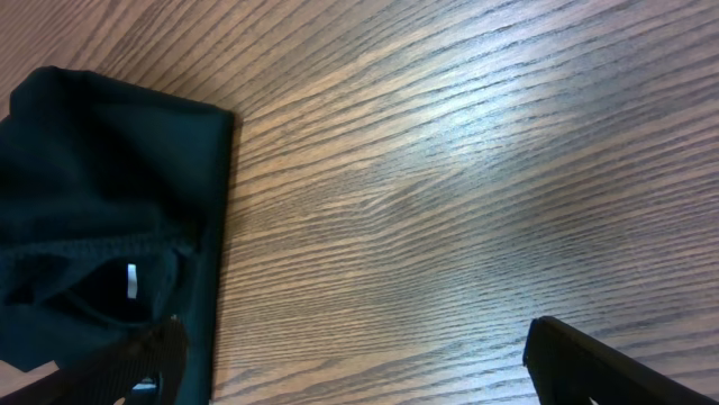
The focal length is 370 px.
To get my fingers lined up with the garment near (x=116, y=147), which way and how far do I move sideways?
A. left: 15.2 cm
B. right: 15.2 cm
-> A. left: 15.2 cm
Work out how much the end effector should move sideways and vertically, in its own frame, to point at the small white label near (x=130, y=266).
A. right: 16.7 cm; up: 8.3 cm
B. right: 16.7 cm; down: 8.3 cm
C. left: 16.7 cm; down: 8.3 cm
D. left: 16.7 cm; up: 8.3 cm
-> C. left: 16.7 cm; down: 8.3 cm
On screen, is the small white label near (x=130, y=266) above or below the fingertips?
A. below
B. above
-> B. above
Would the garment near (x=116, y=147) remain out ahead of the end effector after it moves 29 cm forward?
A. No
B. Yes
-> A. No
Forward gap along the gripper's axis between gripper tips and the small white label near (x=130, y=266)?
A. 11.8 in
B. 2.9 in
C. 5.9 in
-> C. 5.9 in
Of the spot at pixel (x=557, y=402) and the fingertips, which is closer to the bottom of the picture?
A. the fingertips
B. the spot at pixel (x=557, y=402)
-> B. the spot at pixel (x=557, y=402)
